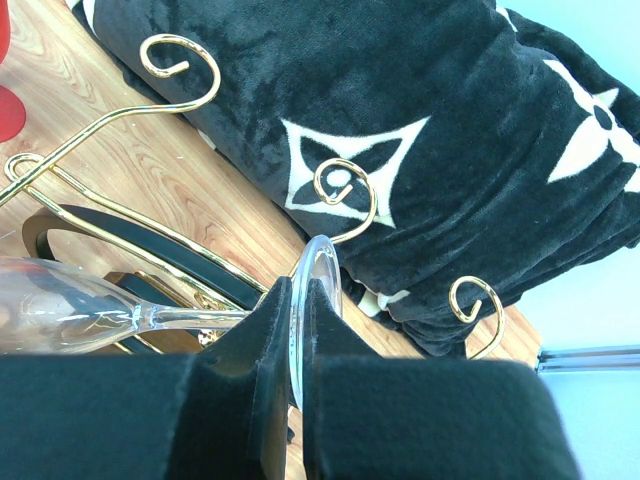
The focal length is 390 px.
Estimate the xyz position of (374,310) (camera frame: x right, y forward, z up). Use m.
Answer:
(0.080, 0.544, -0.102)

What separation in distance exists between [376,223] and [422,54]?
0.518ft

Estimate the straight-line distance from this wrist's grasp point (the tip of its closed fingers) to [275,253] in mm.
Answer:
367

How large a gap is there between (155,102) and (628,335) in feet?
2.700

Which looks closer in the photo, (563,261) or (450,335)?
(563,261)

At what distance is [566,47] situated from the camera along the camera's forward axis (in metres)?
0.422

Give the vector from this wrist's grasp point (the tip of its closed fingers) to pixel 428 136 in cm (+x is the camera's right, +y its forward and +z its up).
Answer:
(10.4, 19.1, 10.8)

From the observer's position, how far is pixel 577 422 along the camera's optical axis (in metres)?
0.655

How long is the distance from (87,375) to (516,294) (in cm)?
48.2

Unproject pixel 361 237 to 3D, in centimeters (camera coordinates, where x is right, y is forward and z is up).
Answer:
(4.7, 41.2, 0.0)

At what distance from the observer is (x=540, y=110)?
0.347 meters

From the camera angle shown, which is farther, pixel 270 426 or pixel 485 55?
pixel 485 55

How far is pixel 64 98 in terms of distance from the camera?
0.433 metres

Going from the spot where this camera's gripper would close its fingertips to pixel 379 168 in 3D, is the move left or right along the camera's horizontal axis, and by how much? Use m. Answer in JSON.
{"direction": "right", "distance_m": 0.064}

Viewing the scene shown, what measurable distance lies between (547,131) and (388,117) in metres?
0.146

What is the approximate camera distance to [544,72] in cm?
36.2

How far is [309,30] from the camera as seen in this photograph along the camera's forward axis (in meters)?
0.325

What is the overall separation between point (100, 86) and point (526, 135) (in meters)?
0.468

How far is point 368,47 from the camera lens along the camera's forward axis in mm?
323

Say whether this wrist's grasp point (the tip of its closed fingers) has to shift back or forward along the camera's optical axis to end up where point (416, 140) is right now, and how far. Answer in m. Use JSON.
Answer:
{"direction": "forward", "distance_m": 0.192}

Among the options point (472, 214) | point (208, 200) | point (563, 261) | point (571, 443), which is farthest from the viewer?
point (571, 443)

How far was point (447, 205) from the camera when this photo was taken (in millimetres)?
359

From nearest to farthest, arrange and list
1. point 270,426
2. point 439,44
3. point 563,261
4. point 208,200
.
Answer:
point 270,426
point 439,44
point 563,261
point 208,200

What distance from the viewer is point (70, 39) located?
0.456m

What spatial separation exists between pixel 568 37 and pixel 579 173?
0.591 feet

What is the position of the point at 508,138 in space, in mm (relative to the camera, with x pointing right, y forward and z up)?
(169, 341, 87)

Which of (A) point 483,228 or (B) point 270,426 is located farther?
(A) point 483,228
